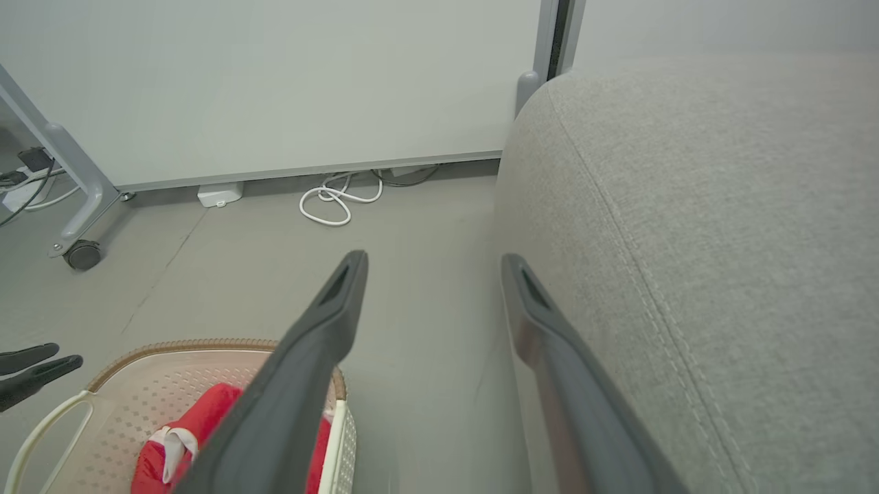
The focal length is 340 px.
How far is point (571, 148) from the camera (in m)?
0.26
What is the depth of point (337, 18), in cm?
53.2
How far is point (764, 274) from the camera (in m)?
0.14
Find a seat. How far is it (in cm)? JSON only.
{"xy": [721, 206], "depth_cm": 17.4}
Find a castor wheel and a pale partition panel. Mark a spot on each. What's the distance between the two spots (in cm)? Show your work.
Castor wheel: at (83, 256), depth ≈ 65.8 cm
Pale partition panel: at (275, 82), depth ≈ 60.0 cm
Offset across the image ≈ 54.1 cm
Depth offset = 65.8 − 60.0 = 5.8 cm
Distance = √(offset across the image² + depth offset²) = √(54.1² + 5.8²) = 54.4 cm
